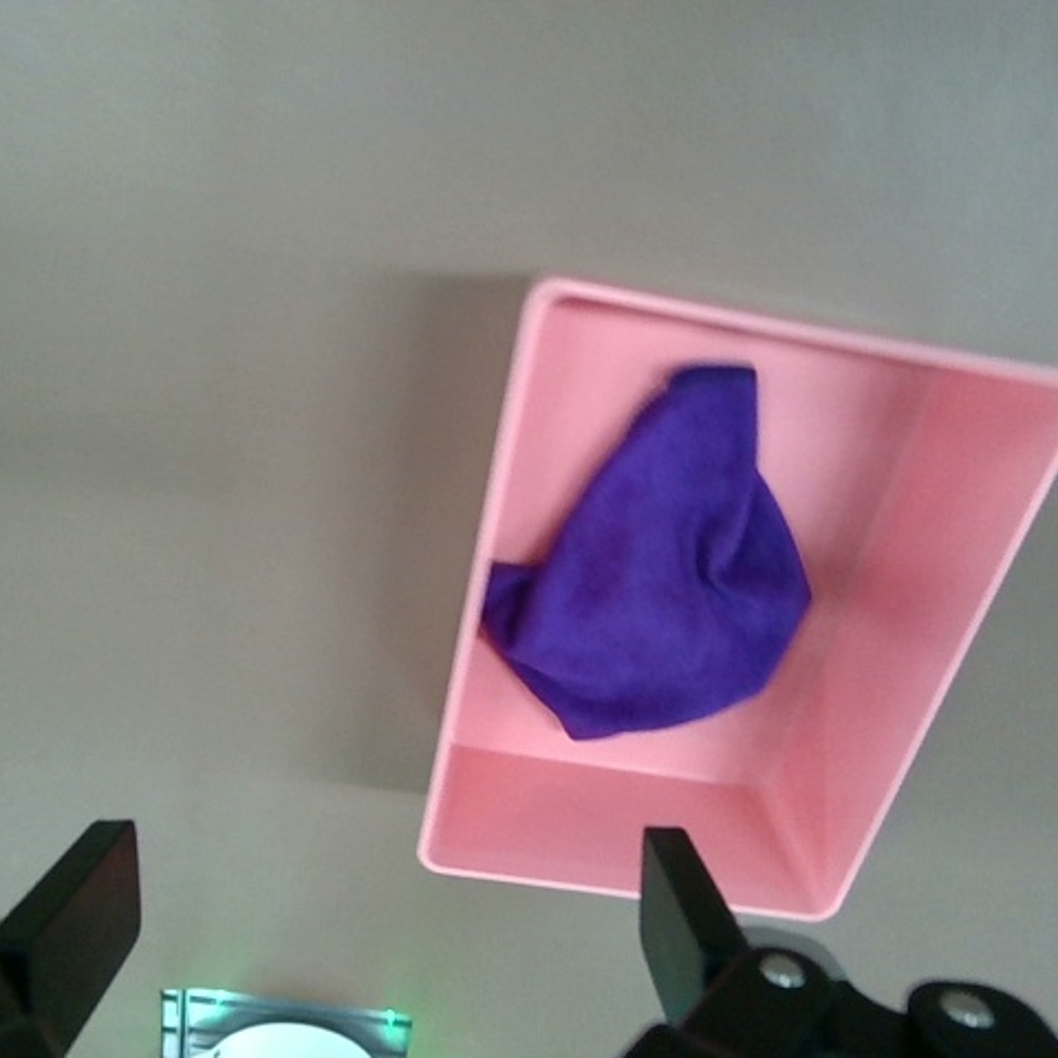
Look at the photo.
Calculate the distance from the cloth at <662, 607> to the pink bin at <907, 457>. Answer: 15.7 cm
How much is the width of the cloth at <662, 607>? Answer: 18.2 cm
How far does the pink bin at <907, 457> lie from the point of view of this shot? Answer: 46.8 cm
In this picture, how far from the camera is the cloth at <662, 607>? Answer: 49.4 cm
